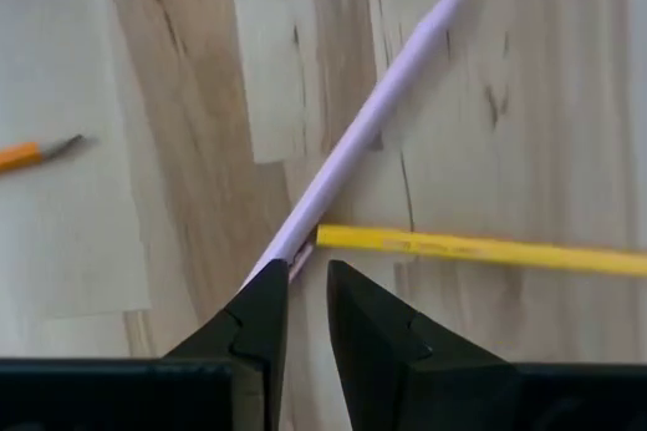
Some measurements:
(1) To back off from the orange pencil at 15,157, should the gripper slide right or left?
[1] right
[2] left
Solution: [1]
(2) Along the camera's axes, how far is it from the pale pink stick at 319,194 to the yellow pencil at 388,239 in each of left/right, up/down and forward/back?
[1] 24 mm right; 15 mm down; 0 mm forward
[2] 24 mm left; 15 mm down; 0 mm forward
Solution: [1]
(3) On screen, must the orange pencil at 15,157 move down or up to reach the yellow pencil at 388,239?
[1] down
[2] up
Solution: [1]
